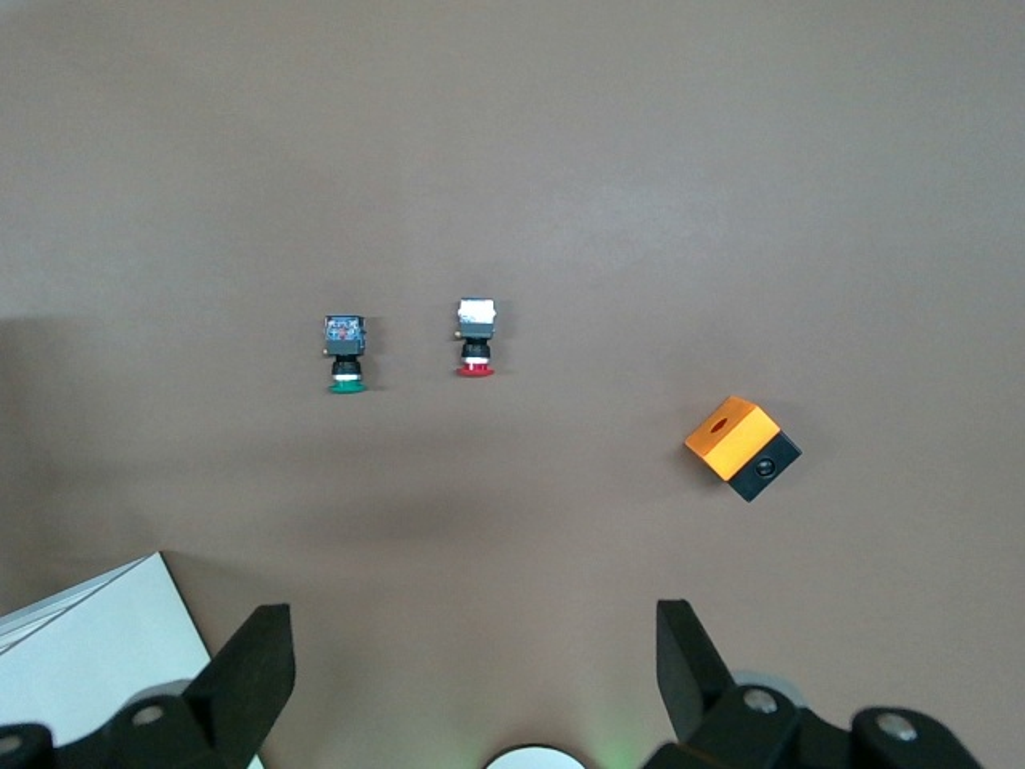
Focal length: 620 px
Judging by the image, how wide do you think the orange block at x=739, y=431 is?
Answer:
72 millimeters.
What distance is the orange block at x=739, y=431 from the camera at?
Answer:
585 millimeters.
